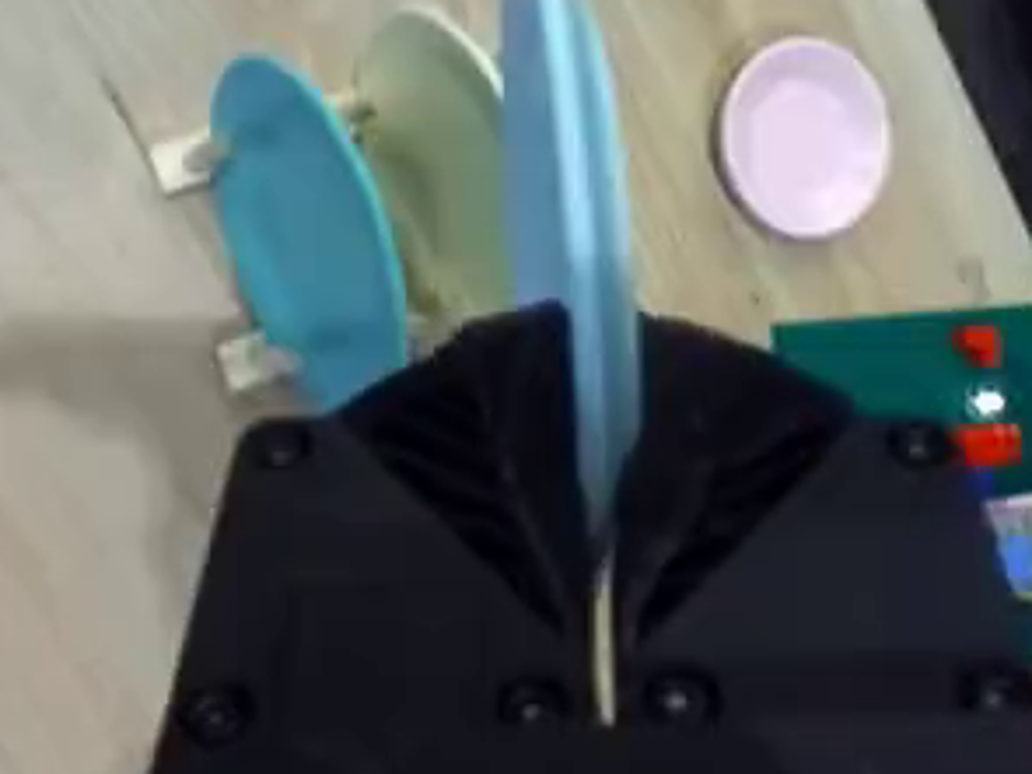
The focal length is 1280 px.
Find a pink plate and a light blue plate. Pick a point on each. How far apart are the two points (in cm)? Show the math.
Pink plate: at (802, 127), depth ≈ 51.8 cm
Light blue plate: at (299, 197), depth ≈ 36.8 cm
Gap in the image plane ≈ 17.3 cm
Depth gap = 51.8 - 36.8 = 15.0 cm
Straight-line distance = sqrt(gap in the image plane^2 + depth gap^2) = sqrt(17.3^2 + 15.0^2) = 22.9 cm
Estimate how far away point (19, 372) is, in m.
0.407
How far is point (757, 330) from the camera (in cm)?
51.7
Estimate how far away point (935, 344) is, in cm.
54.9
